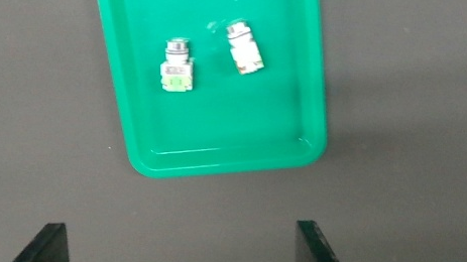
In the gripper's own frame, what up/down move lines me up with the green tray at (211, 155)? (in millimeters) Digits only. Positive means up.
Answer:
-48
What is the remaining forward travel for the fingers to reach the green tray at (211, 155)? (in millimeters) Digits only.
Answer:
374
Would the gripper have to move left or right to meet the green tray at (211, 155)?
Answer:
right
